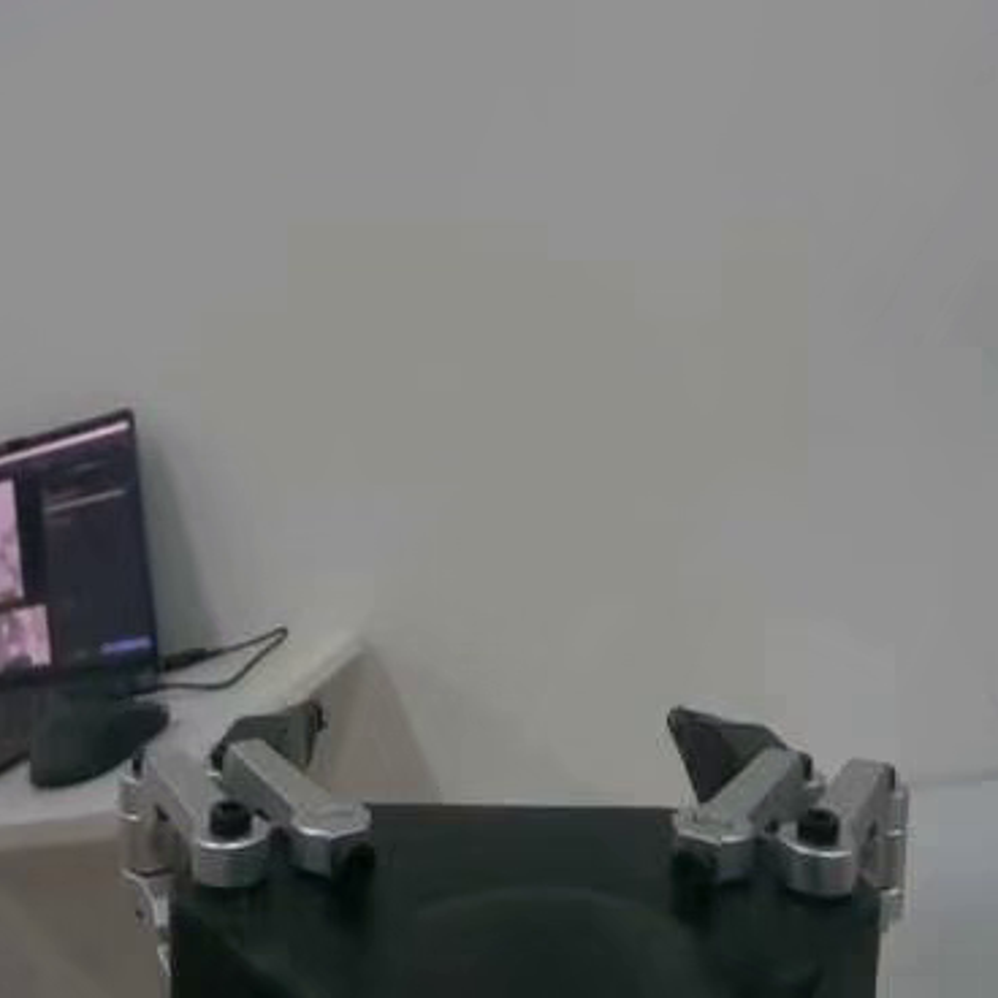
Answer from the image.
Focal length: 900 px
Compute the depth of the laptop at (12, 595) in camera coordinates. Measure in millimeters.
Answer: 897 mm
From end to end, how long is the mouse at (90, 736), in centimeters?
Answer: 9.1 cm
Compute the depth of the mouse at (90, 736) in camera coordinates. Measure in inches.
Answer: 23.3 in
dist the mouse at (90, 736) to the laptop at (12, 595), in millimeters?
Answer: 374 mm
